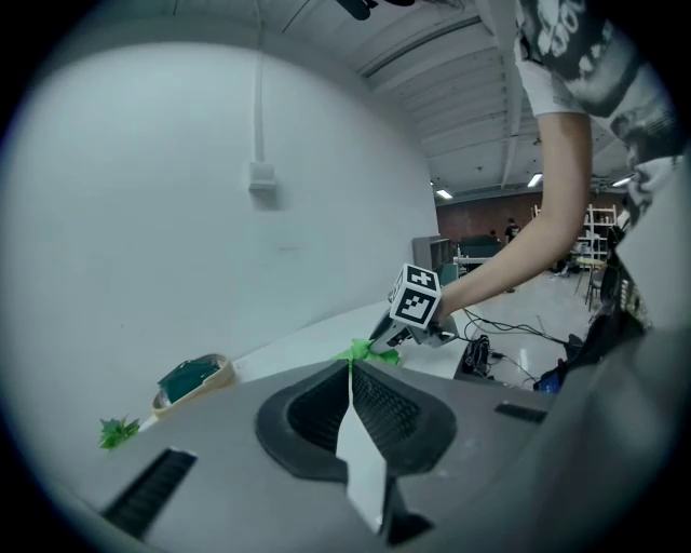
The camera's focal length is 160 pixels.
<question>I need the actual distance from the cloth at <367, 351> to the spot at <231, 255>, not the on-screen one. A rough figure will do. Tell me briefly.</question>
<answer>The straight-line distance between the cloth at <367, 351> and the spot at <231, 255> is 48 cm.</answer>
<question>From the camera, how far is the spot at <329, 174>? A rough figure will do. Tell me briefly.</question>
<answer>Looking through the camera, the spot at <329, 174> is about 70 cm away.</answer>
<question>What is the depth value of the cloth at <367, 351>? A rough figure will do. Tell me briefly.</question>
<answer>The cloth at <367, 351> appears at a camera distance of 34 cm.</answer>
